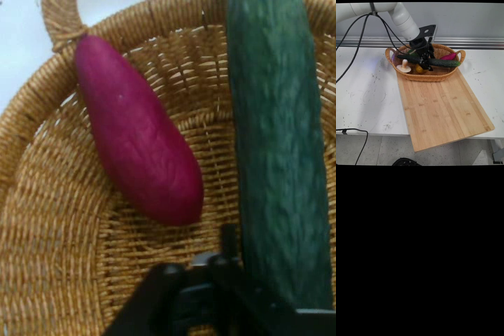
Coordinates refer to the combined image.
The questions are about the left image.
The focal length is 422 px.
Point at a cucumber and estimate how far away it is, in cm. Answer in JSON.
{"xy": [276, 140], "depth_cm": 16.8}
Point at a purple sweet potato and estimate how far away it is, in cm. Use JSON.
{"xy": [136, 147], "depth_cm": 22.1}
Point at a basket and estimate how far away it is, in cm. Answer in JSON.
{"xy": [42, 231], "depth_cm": 25.6}
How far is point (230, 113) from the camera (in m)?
0.277
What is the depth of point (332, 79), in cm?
23.8
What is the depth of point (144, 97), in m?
0.225
